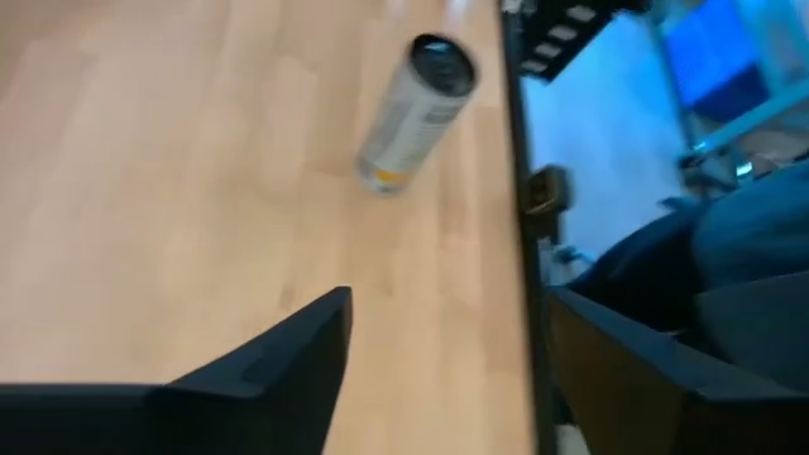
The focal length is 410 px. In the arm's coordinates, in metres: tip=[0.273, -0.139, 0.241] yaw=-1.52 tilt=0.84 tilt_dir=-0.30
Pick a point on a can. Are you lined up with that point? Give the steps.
Can: pixel (434, 82)
Where the gripper would land, going straight down: (307, 377)
Gap right in the image ≈ 0.042 m
Gap up in the image ≈ 0.176 m
Image right, in the arm's axes = (cos(yaw), sin(yaw)) = (cos(-1.52), sin(-1.52)) = (0.051, -0.999)
Image up, in the arm's axes = (-sin(yaw), cos(yaw)) = (0.999, 0.051)
Move = gap right * image right + gap up * image up = 0.042 * (0.051, -0.999) + 0.176 * (0.999, 0.051) = (0.178, -0.033) m
New position = tip + move = (0.273, -0.139) + (0.178, -0.033) = (0.451, -0.172) m
Distance to move = sqrt(0.178^2 + (-0.033)^2) = 0.181 m
Lined up (within 0.02 m)? 0.181 >= 0.02, so no
